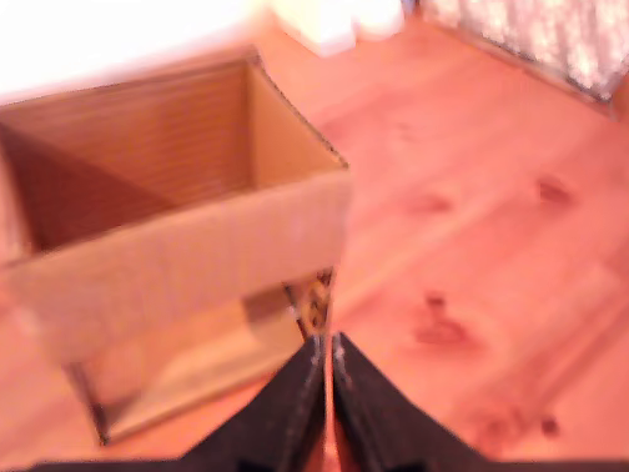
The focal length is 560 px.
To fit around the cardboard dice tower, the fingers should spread 0.15 m.
